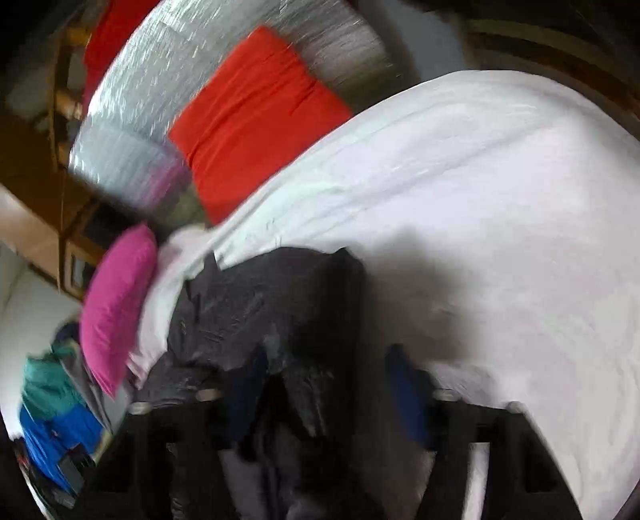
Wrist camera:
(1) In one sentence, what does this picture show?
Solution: A robot gripper's dark jaws hang over a bed with a white cover, with a dark garment or cloth, colourful cushions and some piled fabric around it.
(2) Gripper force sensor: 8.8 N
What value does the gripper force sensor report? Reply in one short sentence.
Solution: The gripper force sensor reports 8.8 N.
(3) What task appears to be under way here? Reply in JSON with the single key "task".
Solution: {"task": "handling a dark garment or cloth on a bed"}
(4) From the camera, how far is the black jacket seen at column 256, row 303, in inches? No need to be exact. Answer in a sentence.
Solution: The black jacket seen at column 256, row 303 sits 9 inches from the camera.
(5) What's the distance to point column 488, row 226 from the camera position, in inches? No need to be exact. Answer in a sentence.
Solution: From where the picture was taken, point column 488, row 226 is about 5 inches away.
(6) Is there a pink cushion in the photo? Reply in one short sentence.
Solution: Yes, there is a pink cushion on the left.
